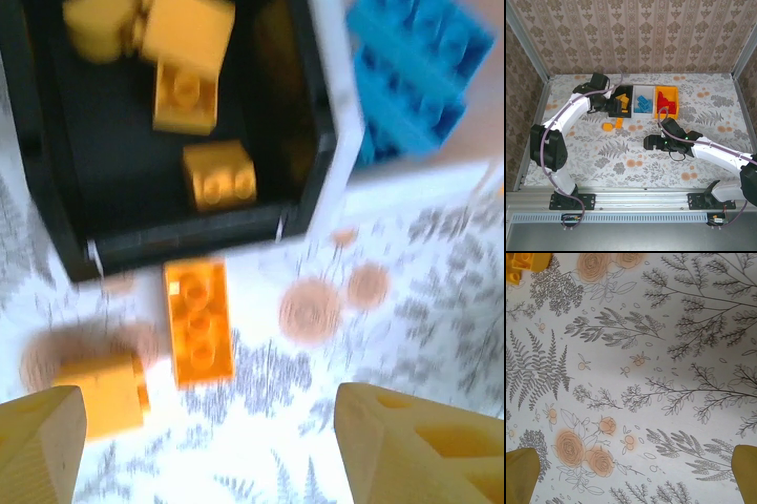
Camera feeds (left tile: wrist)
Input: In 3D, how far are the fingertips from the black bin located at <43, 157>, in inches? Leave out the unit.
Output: 4.1
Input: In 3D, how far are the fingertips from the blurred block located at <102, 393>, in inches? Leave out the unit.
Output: 4.6
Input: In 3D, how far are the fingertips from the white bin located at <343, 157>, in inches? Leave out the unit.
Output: 4.9
